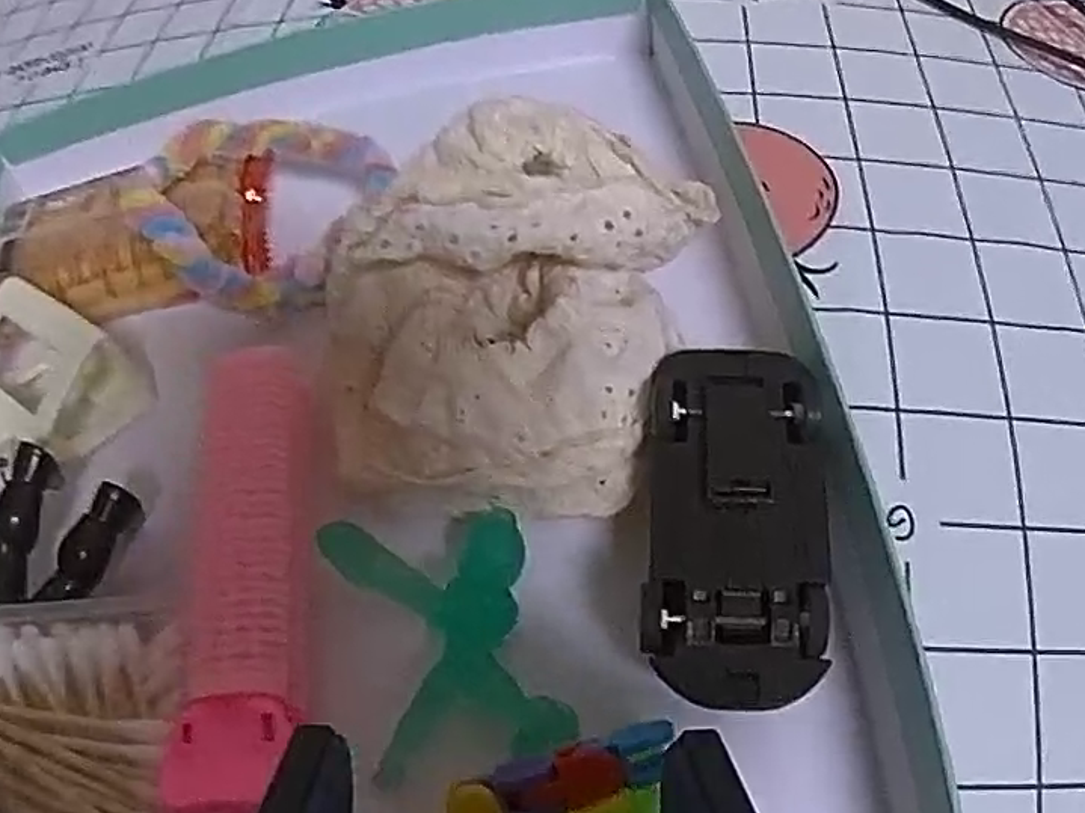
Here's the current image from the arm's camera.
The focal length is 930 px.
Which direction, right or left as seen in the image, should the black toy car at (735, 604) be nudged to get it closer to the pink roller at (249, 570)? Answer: Left
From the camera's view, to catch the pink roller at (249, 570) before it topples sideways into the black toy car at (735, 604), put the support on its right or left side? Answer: Right
